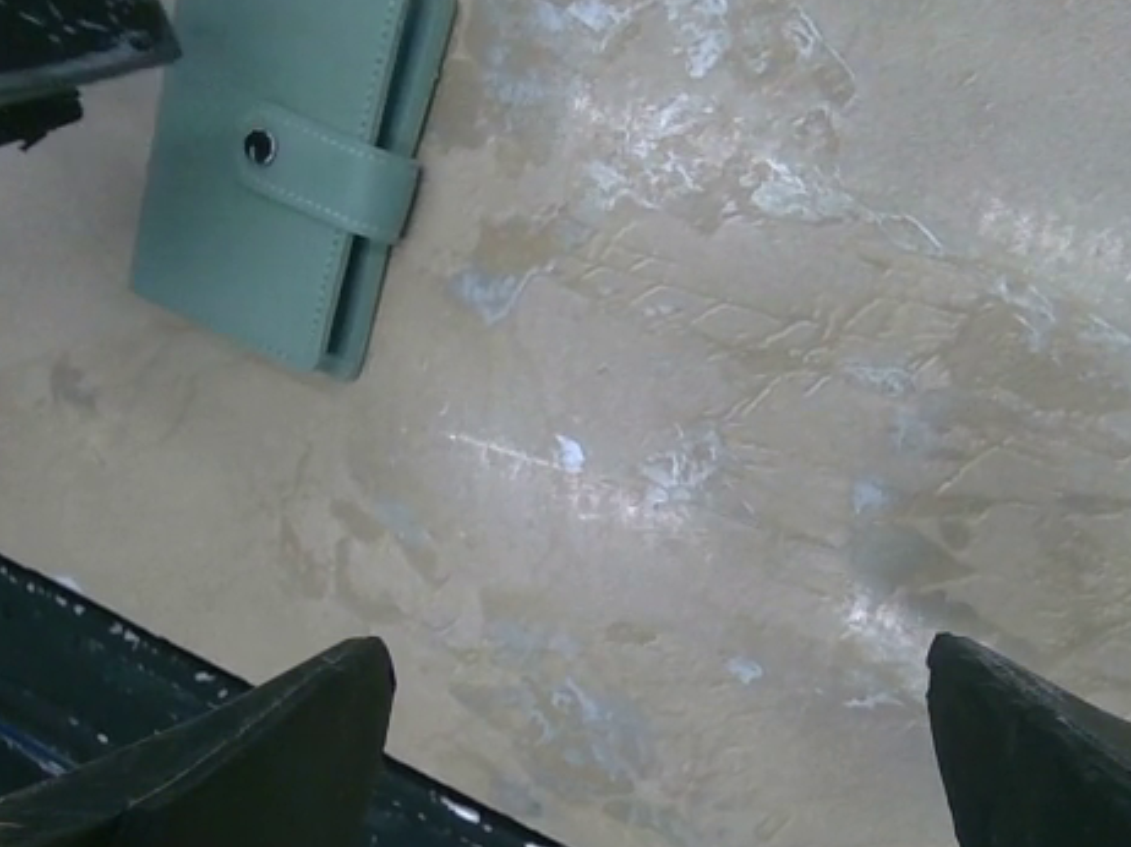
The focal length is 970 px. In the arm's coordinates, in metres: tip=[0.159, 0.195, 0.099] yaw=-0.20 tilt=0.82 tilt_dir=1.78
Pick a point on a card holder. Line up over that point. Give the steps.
Card holder: pixel (314, 40)
Going straight down, the gripper lands at: (806, 570)
Gap right in the picture ~ -0.118 m
Gap up in the picture ~ 0.129 m
Picture right, in the arm's axes = (cos(yaw), sin(yaw)) = (cos(-0.20), sin(-0.20)) = (0.980, -0.199)
Picture up, in the arm's axes = (-sin(yaw), cos(yaw)) = (0.199, 0.980)
Move = gap right * picture right + gap up * picture up = -0.118 * (0.980, -0.199) + 0.129 * (0.199, 0.980) = (-0.090, 0.150) m
New position = tip + move = (0.159, 0.195) + (-0.090, 0.150) = (0.069, 0.345) m
Distance to move = sqrt((-0.090)**2 + 0.150**2) = 0.175 m
Lined up to begin with (within 0.02 m)? 0.175 >= 0.02, so no
